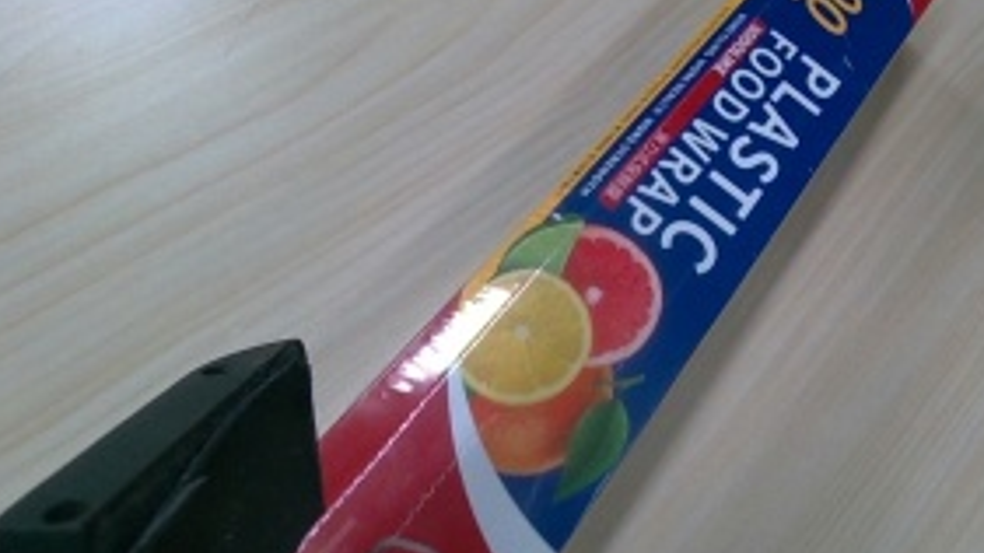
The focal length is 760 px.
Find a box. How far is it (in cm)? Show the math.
Position in the image: (625, 302)
Opposite edges: (488, 266), (668, 387)
Span in pixels = √((668 − 488)² + (387 − 266)²) = 217 px
Actual span ≈ 4.8 cm
Distance from the camera = focal length × actual span / span in pixels = 760 × 4.8 / 217 = 16.8 cm
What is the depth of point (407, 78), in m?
0.253
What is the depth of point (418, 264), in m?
0.223
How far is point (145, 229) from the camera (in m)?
0.212
